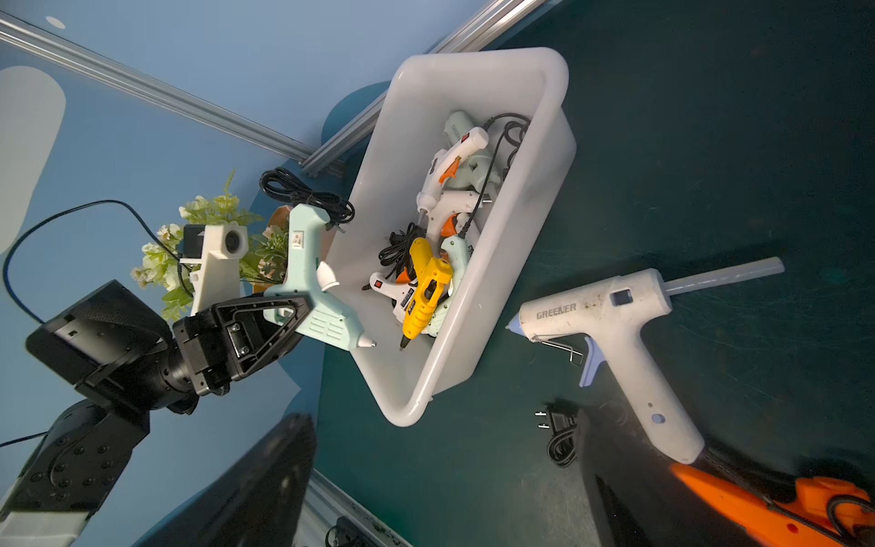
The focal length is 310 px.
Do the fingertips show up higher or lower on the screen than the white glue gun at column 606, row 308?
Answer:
lower
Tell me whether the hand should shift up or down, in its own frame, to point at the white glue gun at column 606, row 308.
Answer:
down
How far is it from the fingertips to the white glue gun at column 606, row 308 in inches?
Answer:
9.9
